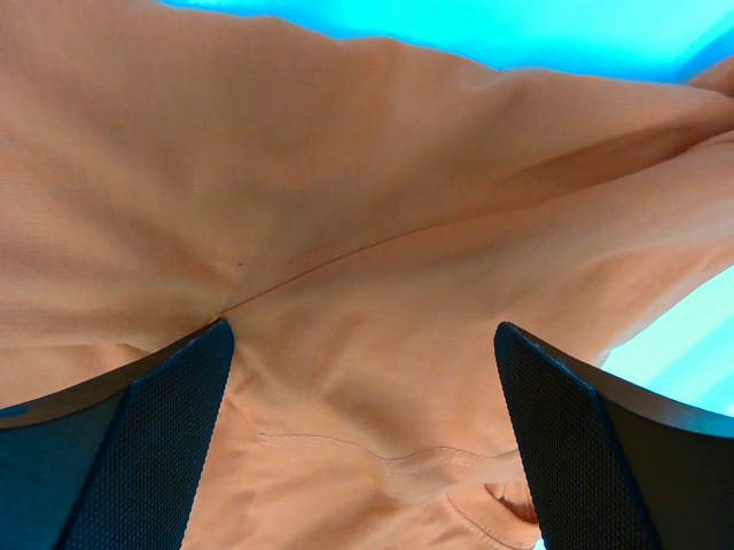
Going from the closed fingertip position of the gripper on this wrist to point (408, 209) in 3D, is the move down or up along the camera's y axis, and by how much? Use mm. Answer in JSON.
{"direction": "up", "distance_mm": 38}

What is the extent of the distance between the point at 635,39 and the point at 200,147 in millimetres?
129

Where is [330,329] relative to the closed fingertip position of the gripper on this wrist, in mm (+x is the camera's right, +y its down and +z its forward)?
(-10, 1, 5)

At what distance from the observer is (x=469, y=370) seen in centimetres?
17.5

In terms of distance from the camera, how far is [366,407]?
17.4 cm

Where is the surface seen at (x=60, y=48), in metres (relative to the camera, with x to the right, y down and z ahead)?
(-0.072, -0.053, 0.103)

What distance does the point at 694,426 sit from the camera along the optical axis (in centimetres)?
6.5

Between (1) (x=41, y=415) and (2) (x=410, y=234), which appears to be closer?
(1) (x=41, y=415)

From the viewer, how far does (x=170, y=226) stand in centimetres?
12.9

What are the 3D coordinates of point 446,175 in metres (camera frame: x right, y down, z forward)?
(0.023, -0.030, 0.135)

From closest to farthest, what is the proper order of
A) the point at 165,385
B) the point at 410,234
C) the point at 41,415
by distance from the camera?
the point at 41,415 < the point at 165,385 < the point at 410,234

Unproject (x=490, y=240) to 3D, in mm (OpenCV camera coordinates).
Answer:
(39, -11, 143)

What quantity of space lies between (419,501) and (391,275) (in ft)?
0.39

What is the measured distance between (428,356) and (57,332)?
12.3 centimetres

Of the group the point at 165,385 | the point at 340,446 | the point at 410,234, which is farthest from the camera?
the point at 340,446

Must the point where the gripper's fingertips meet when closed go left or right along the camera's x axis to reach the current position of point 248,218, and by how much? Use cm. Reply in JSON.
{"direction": "left", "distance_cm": 3.2}

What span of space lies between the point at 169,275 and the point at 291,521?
140mm

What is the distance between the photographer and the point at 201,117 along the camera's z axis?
0.12 meters

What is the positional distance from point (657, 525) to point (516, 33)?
0.12 metres

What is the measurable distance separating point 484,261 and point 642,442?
83mm

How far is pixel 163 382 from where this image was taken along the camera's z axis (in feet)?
0.32

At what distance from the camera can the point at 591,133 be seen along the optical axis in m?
0.13

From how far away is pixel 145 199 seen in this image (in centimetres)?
12.4

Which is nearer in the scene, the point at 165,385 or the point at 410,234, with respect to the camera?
the point at 165,385

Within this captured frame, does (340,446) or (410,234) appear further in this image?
(340,446)

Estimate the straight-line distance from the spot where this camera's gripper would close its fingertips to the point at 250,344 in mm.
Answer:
38

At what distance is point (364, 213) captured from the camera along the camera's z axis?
13.5cm
